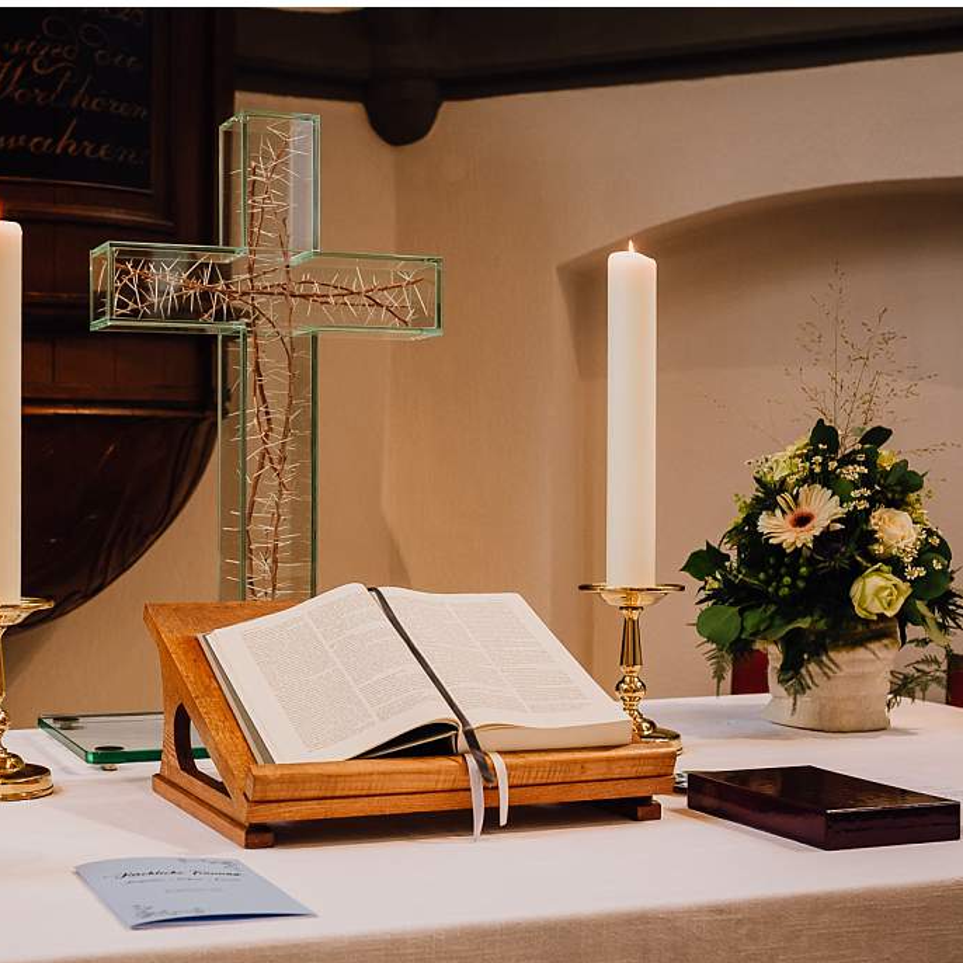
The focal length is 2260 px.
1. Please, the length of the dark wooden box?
0.24 m
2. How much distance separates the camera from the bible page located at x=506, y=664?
2.12 m
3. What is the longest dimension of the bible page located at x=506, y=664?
0.27 m
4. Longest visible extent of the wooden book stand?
0.44 m
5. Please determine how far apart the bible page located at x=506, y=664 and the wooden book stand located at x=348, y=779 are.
0.24 m
